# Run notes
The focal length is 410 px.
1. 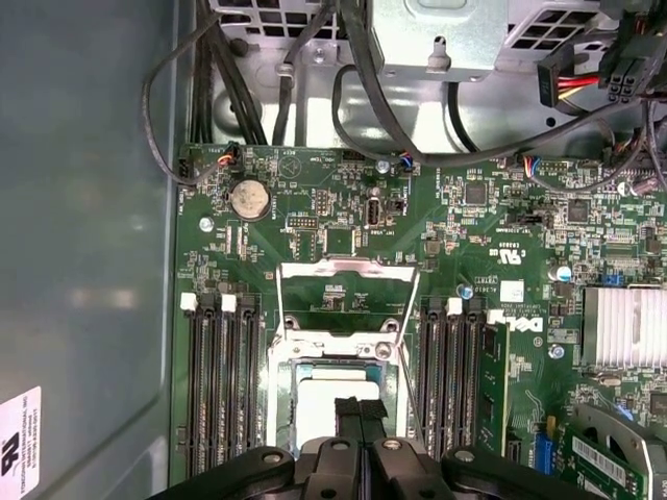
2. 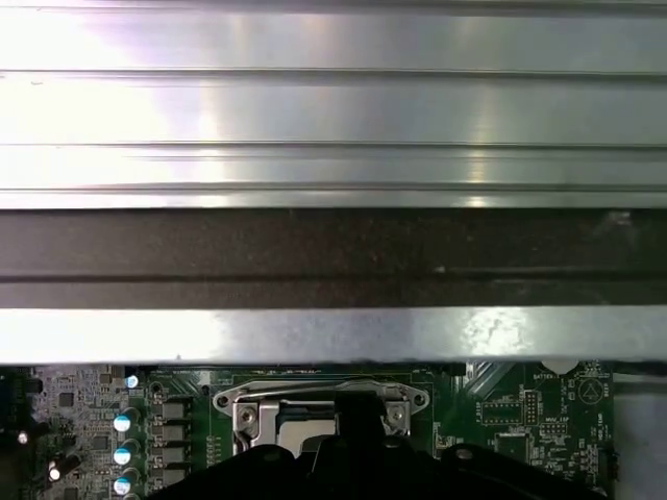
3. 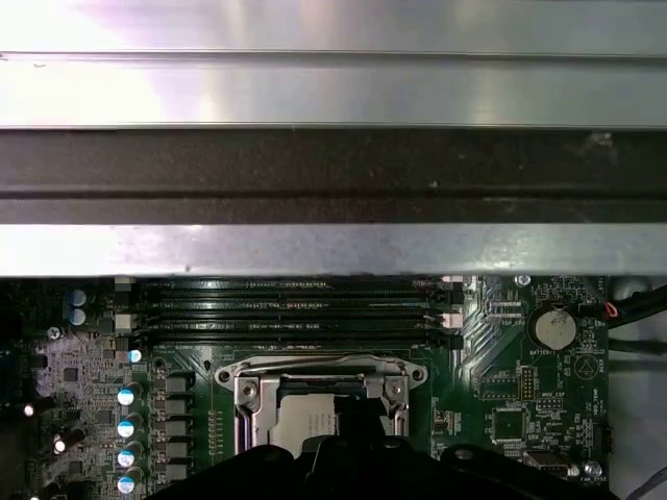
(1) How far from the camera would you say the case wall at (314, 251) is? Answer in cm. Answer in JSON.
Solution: {"estimate_cm": 5.3}
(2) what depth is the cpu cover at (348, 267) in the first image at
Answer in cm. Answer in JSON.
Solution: {"estimate_cm": 22.2}
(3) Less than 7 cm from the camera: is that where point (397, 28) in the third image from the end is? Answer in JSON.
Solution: {"estimate": false}
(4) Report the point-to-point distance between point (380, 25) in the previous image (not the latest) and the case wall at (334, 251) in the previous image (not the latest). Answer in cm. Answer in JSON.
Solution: {"estimate_cm": 20.5}
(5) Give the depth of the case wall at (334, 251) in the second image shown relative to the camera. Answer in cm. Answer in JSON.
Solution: {"estimate_cm": 4.8}
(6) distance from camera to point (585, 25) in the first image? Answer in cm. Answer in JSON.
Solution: {"estimate_cm": 20.7}
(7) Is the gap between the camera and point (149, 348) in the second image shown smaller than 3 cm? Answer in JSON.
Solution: {"estimate": false}
